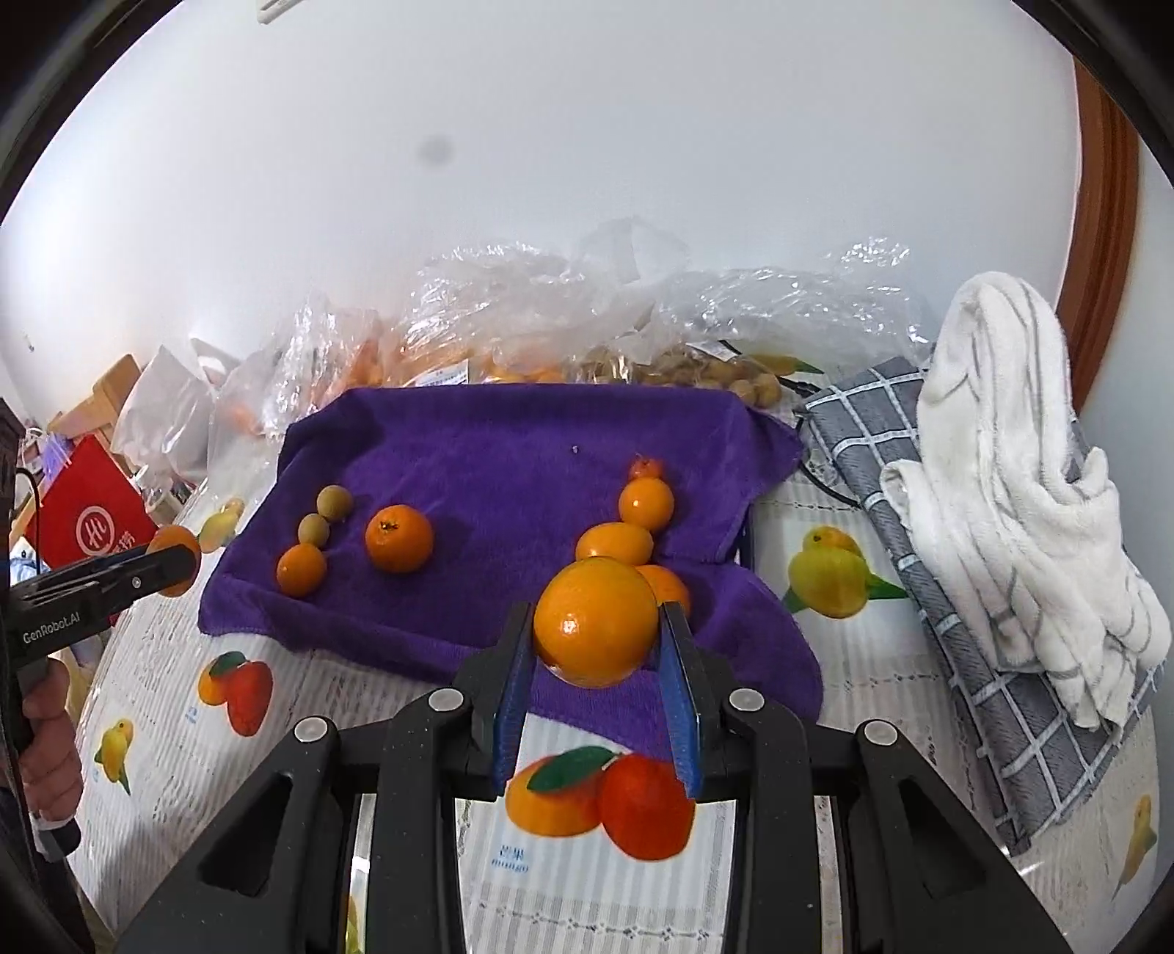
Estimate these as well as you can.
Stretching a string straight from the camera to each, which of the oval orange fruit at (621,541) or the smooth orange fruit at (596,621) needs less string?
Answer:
the smooth orange fruit
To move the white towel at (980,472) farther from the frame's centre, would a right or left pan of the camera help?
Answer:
left
